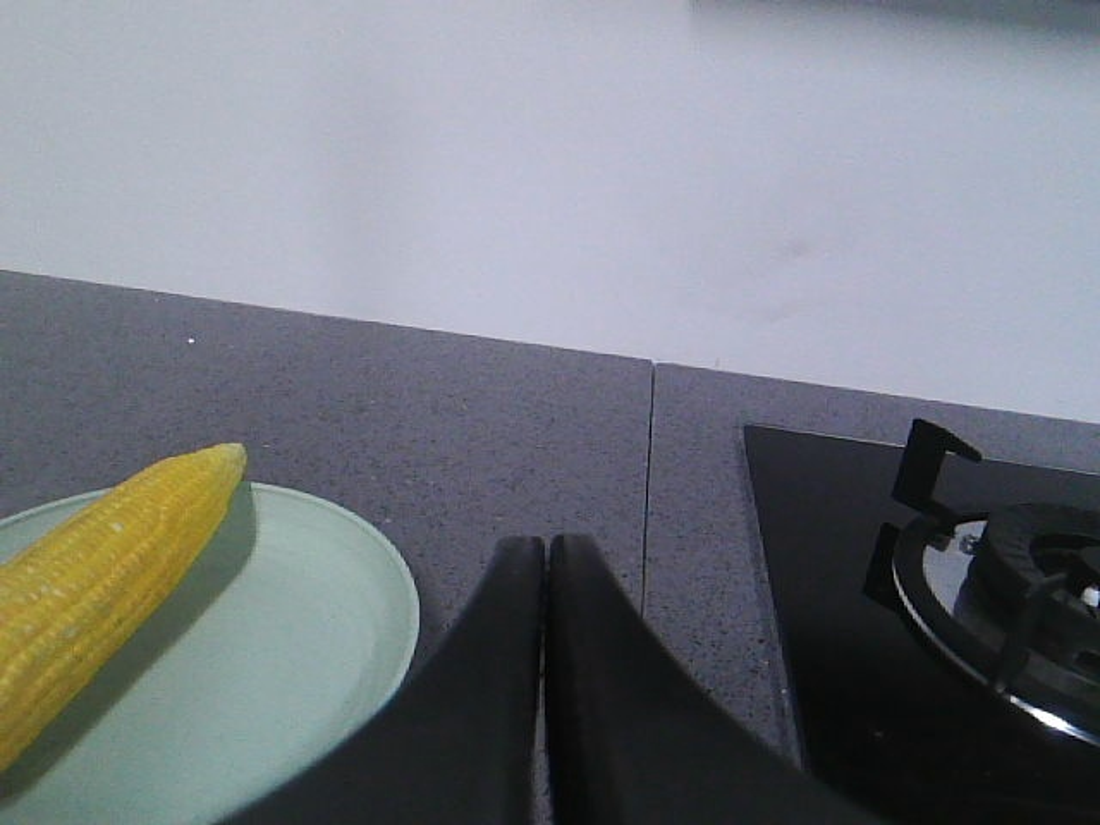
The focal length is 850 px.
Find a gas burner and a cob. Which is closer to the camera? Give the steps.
Gas burner: at (999, 583), depth ≈ 38.1 cm
Cob: at (81, 588), depth ≈ 29.3 cm
Compare the depths: 29.3 < 38.1
Closer to the camera: cob
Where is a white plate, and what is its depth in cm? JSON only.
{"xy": [284, 640], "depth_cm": 33.1}
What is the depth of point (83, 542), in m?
0.30
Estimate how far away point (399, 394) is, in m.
0.53
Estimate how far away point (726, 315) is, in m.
0.63
